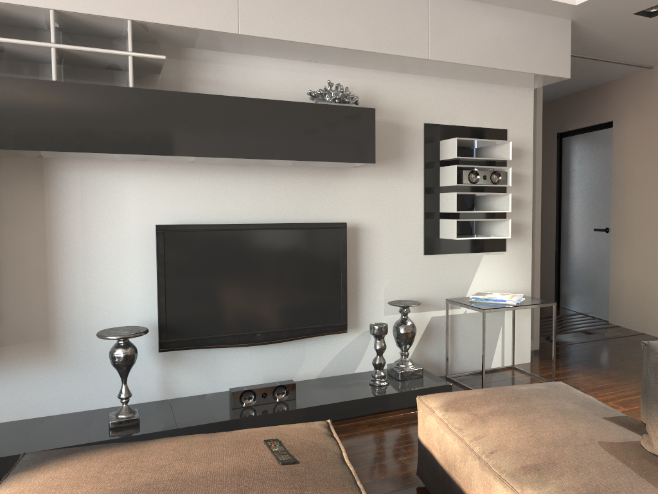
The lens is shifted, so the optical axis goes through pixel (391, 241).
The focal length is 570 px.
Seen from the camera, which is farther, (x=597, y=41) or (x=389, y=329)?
(x=597, y=41)

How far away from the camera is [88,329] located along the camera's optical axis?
119 inches

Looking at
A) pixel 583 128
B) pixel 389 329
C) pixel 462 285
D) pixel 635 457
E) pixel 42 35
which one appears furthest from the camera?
pixel 583 128

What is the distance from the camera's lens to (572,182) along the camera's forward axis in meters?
6.56

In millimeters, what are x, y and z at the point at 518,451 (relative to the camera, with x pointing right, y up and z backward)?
(411, -681, -1831)

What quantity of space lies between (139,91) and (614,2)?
9.49 ft

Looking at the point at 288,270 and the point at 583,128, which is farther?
the point at 583,128

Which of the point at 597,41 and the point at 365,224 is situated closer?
the point at 365,224

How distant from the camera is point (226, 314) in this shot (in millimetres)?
3215

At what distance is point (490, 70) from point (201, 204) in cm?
202

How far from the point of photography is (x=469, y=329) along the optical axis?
4.13 meters

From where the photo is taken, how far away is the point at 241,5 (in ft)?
9.60

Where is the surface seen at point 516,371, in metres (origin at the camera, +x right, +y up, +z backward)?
(0.92, -0.95, -4.15)

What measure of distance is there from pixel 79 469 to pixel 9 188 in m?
1.80

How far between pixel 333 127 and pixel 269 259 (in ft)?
2.79

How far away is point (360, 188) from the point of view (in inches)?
145

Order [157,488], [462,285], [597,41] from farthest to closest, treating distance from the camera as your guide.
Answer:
[597,41] > [462,285] > [157,488]

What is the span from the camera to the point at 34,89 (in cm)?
254

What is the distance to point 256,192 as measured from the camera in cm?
339

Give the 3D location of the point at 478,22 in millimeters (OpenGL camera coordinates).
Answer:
(553, 1381, -3576)

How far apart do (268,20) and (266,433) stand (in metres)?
2.11

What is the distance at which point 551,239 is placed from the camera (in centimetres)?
689

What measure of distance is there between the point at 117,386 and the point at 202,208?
1.08m
